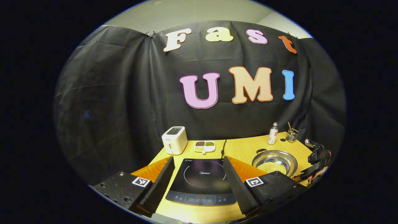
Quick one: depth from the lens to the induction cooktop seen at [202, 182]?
About 13.6 in.
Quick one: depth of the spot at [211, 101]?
About 30.7 in.
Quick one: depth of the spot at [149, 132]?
About 33.5 in.
